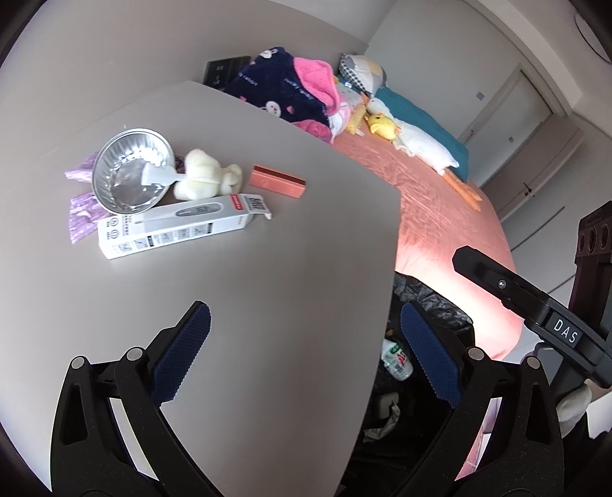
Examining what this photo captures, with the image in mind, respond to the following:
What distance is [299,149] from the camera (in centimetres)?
34.9

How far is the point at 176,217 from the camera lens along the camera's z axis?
177 mm

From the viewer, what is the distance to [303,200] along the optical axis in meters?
0.290

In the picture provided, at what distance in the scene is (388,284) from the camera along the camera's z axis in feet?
0.894

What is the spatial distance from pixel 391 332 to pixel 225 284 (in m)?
0.475

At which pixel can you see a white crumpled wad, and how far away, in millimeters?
(207, 176), 185 millimeters

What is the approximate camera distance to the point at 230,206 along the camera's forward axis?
20.6 centimetres

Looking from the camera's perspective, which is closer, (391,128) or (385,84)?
(391,128)

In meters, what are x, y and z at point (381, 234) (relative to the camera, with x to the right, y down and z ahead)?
(0.103, -0.013, 0.317)

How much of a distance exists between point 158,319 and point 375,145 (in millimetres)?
1283

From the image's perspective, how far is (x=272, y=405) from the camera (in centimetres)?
15.3

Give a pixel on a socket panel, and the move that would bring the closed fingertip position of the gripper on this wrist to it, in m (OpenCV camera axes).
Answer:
[226, 71], offset (-0.197, -0.457, 0.309)

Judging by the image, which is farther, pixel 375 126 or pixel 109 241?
pixel 375 126

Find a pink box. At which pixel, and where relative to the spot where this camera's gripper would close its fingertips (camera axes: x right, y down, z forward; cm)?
(277, 186), offset (-3.3, -10.1, 13.9)

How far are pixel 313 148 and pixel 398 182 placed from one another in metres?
0.828

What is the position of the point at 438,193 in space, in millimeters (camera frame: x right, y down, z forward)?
(781, -297, 1223)

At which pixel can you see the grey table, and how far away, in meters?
(268,237), 0.239 meters

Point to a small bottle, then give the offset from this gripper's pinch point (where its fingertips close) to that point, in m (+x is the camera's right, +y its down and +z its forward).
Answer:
(396, 361), offset (0.223, 0.259, 0.374)

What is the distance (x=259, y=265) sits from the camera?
218 millimetres

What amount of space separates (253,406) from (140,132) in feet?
0.831

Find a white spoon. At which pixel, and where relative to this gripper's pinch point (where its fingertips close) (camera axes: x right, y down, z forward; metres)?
(155, 174), offset (-0.116, -0.088, 0.019)

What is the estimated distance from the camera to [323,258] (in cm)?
25.3

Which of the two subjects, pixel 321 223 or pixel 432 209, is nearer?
pixel 321 223
